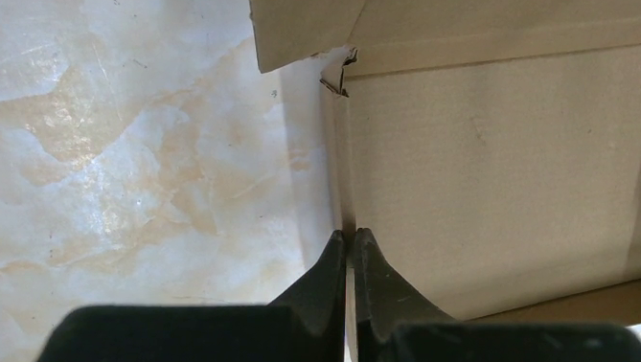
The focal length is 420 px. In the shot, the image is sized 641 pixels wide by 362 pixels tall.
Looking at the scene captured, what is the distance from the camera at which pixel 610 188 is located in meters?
0.190

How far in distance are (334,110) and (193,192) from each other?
0.062m

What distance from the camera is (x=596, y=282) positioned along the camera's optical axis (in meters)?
0.209

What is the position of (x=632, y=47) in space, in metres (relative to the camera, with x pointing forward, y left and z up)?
(0.167, -0.135, 0.058)

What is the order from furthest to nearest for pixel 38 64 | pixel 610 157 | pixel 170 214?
pixel 610 157 > pixel 170 214 > pixel 38 64

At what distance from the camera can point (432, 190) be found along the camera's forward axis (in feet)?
0.573

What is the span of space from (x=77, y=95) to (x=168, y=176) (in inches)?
1.54

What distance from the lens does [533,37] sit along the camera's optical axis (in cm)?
15.1

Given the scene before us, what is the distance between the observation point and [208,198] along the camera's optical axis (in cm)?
16.4

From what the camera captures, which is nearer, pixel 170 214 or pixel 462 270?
pixel 170 214

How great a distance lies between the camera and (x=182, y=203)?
16.3 centimetres

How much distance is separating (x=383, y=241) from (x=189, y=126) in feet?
0.301

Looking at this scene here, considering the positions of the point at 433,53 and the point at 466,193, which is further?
the point at 466,193

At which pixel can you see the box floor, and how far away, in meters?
(515, 167), 0.177 meters

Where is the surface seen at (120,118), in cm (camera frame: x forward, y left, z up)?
(14.9, 6.9, 2.2)

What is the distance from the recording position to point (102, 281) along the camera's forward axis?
169 millimetres

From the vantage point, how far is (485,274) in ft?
0.641

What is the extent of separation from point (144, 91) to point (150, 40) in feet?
0.056
